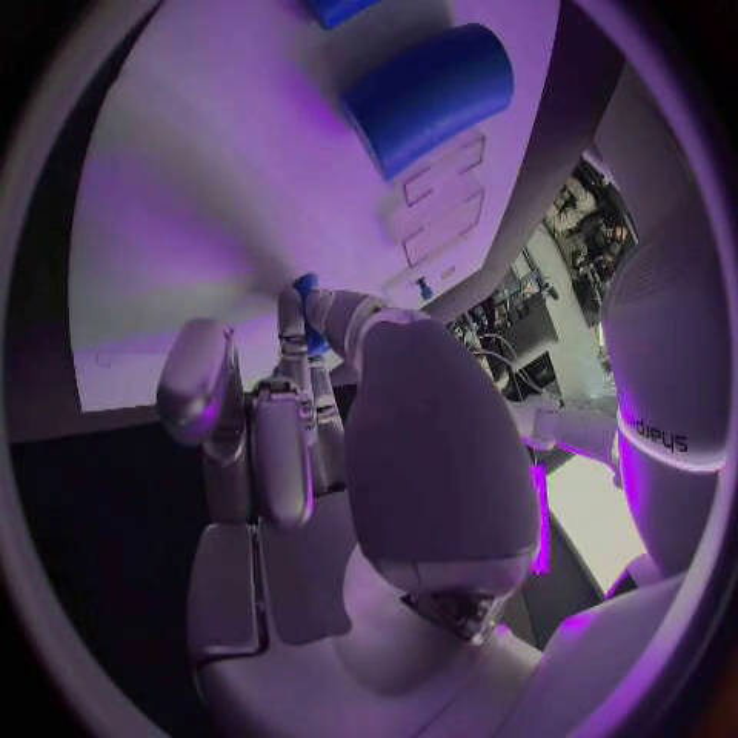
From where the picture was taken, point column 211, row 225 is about 2.6 inches away.
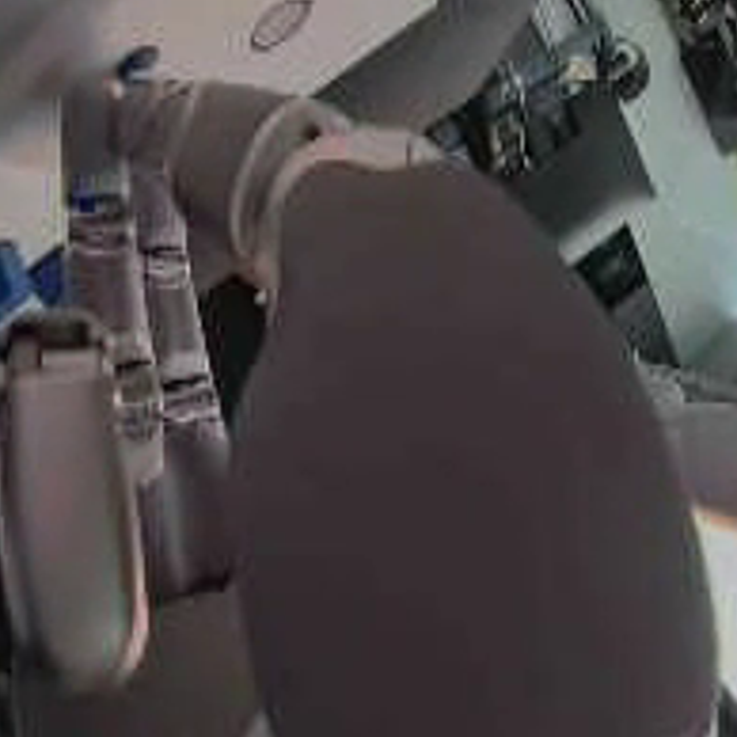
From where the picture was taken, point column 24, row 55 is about 3.3 inches away.
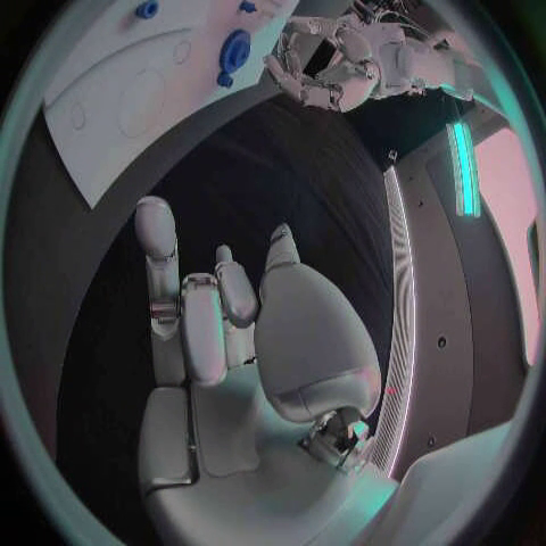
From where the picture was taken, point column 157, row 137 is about 5.4 inches away.
